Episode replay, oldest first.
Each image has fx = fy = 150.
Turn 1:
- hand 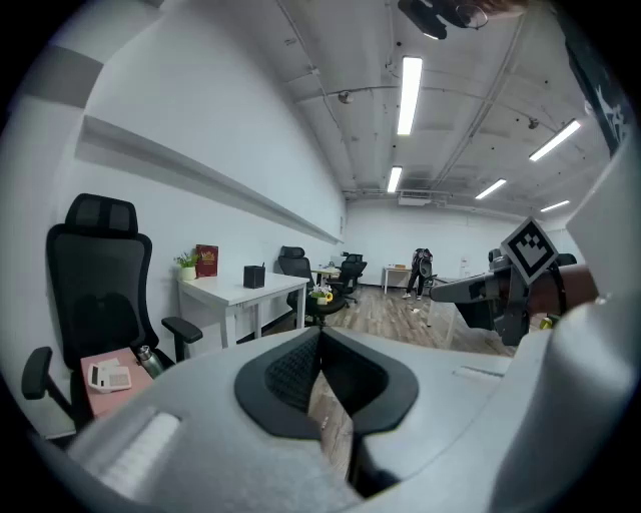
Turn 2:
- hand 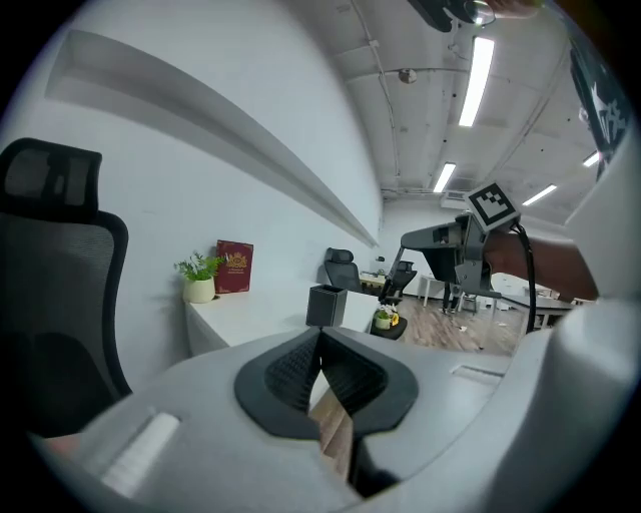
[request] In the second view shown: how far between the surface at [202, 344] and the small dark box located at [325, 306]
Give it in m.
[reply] 0.44 meters.
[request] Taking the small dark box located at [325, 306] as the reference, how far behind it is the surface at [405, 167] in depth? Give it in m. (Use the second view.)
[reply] 2.63 meters.
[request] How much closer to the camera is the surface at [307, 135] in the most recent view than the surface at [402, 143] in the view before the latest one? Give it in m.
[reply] 1.75 meters.
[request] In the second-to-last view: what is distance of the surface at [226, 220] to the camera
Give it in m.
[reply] 1.11 meters.
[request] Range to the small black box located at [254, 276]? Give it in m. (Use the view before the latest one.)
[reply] 0.78 meters.
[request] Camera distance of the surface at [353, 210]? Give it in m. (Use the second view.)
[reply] 1.70 meters.
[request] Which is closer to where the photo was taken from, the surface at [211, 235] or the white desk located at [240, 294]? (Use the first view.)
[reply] The white desk located at [240, 294].
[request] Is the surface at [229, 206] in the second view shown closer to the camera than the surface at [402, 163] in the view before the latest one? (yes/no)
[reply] Yes.
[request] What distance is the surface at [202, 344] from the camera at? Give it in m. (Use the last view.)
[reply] 0.39 meters.
